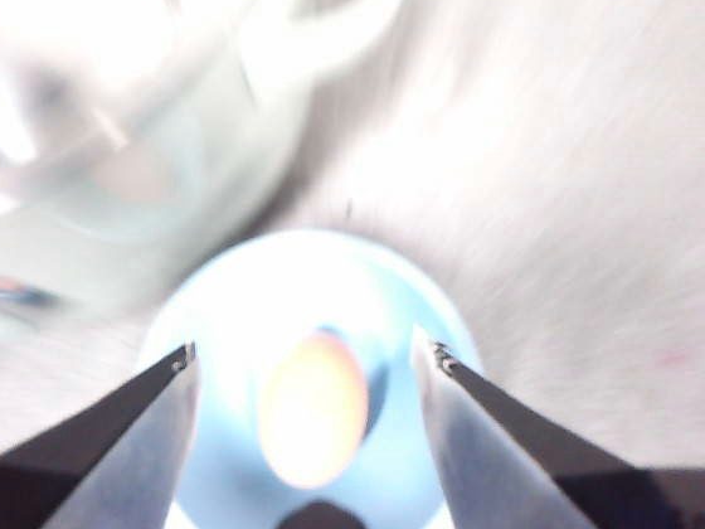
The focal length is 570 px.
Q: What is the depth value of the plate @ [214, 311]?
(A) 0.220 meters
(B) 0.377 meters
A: (A)
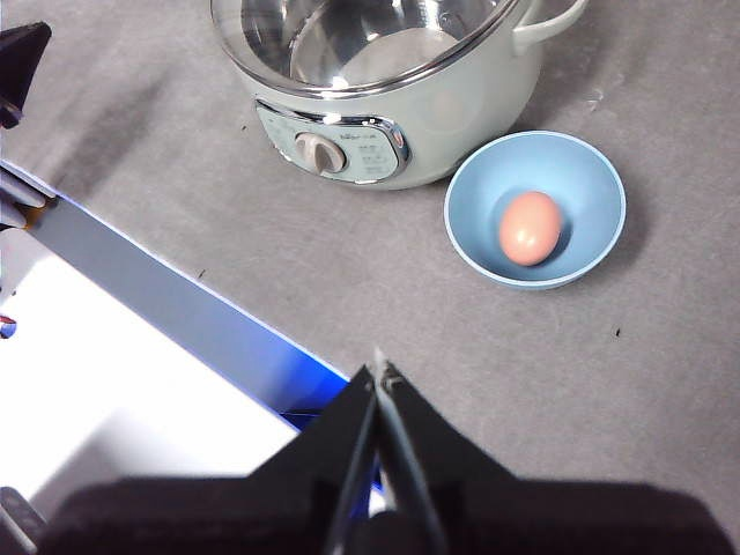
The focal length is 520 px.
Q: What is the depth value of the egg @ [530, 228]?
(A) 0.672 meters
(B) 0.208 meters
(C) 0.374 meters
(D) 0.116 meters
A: (C)
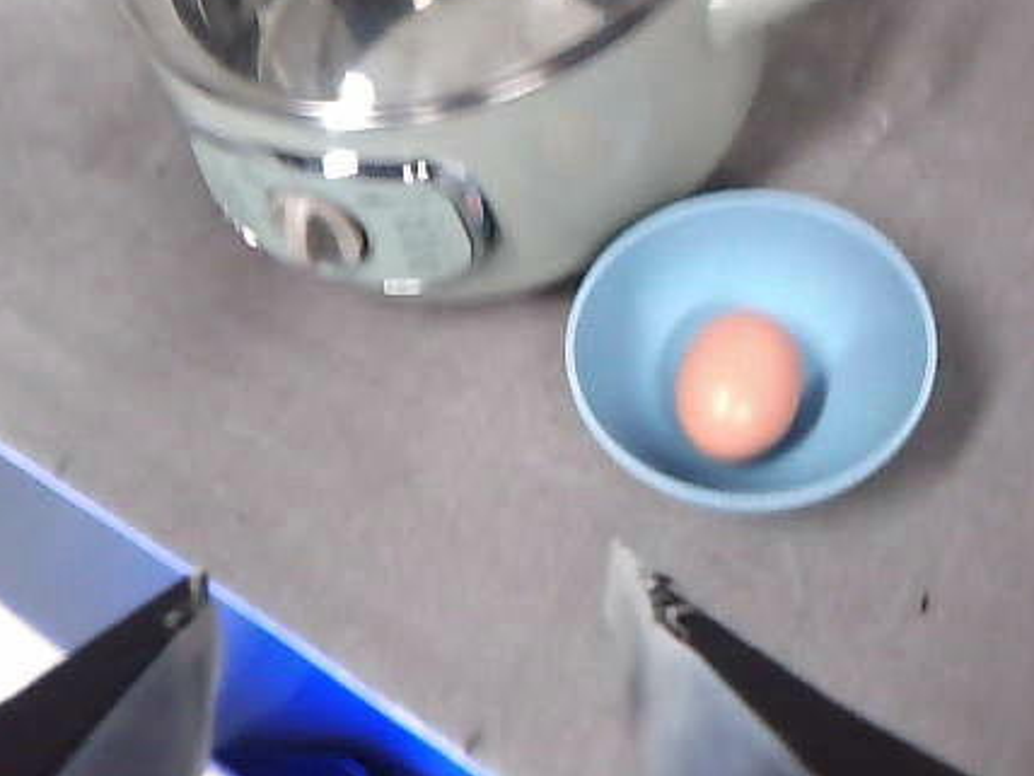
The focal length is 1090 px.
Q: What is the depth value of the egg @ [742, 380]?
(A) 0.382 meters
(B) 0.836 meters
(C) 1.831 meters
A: (A)
